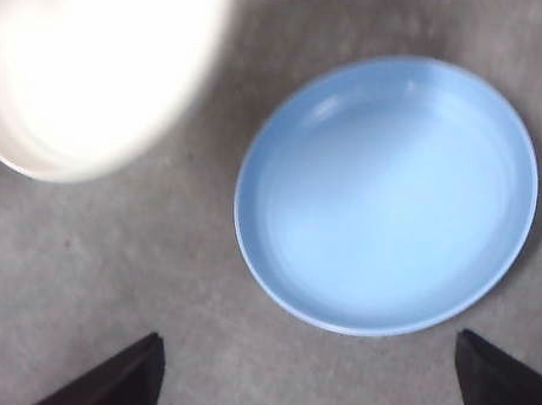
Operator: Which vertical way does the arm shift, in its camera's picture, to aim straight at the white plate near (93,45)? Answer in a sentence.
Robot: Head up to aim at the white plate near (93,45).
Operator: how far forward along the gripper's pointing direction is the white plate near (93,45) relative to the finger tips
Measure in inches. Tell me briefly.
Robot: Around 8.1 inches to go.
Operator: would 6 inches of forward travel leave the gripper short of the blue plate near (386,192)
(Y/N)
Robot: Y
Operator: I'm aiming for the blue plate near (386,192): left or right from here? Tell me briefly.
Robot: Going by the photo, right.
Operator: what's the side-to-side gap from the fingers to the white plate near (93,45)
Measure in inches. Tell me briefly.
Robot: Approximately 4.7 inches left.
